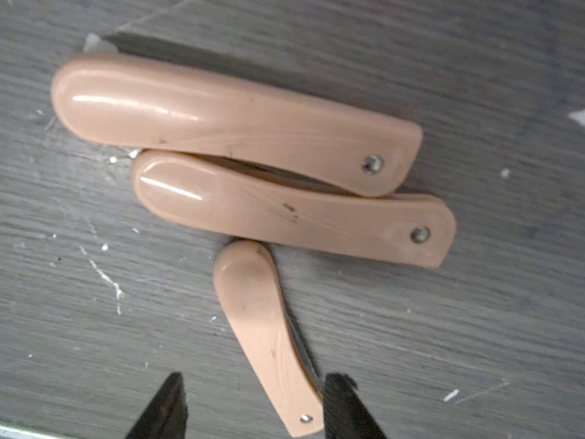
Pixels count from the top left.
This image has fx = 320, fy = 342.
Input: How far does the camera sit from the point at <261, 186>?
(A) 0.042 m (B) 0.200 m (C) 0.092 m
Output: (C)
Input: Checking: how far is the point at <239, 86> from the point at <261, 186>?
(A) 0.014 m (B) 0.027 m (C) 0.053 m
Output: (B)
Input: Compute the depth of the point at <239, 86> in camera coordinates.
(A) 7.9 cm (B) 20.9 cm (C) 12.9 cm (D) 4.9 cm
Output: (A)
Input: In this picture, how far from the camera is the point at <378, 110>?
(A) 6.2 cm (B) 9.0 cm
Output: (B)
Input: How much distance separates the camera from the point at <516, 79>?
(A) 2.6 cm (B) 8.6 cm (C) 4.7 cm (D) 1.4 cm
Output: (B)
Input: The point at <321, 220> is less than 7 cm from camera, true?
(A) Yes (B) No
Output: (B)
